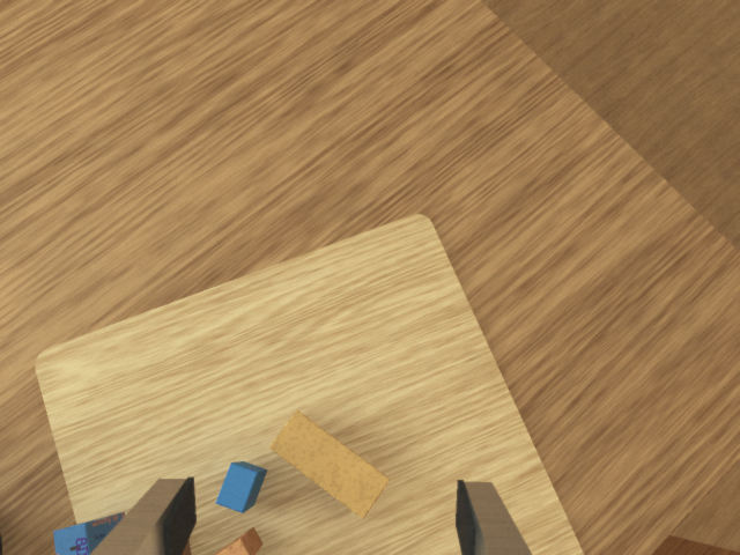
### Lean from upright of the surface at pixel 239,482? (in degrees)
90°

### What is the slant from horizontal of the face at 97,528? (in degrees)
90°

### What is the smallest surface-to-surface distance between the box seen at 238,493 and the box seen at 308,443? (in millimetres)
14 mm

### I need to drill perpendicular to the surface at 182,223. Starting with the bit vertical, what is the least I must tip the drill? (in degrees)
0°

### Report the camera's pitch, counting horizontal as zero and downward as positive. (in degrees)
74°

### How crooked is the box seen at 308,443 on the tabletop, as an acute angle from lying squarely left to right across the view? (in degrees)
35°

